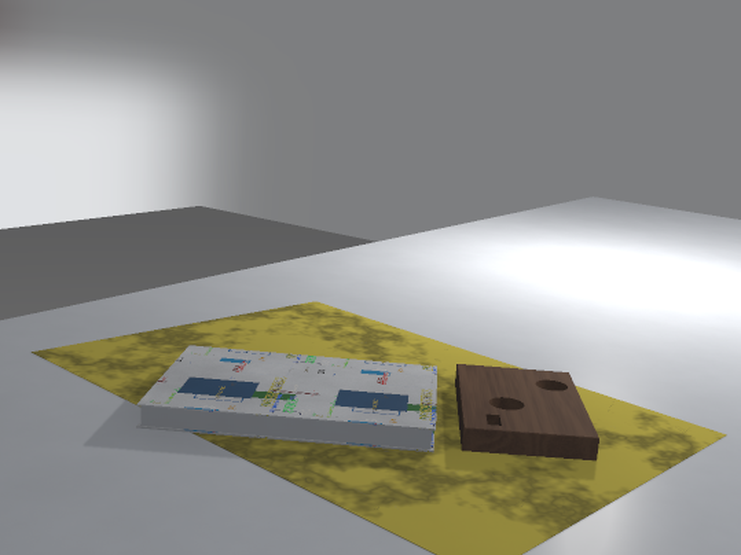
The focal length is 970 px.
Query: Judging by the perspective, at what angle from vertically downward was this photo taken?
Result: 77 degrees.
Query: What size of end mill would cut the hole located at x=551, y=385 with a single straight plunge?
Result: 2.3 centimetres.
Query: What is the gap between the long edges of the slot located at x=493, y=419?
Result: 0.9 centimetres.
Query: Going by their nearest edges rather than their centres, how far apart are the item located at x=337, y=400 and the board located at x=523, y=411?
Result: 1.4 centimetres.
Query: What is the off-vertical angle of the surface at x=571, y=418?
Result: 90 degrees.
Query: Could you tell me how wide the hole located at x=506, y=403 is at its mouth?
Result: 2.3 centimetres.
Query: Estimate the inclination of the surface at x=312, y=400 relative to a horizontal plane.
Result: 0 degrees.
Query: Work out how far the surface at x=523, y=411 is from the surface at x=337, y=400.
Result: 11.8 centimetres.
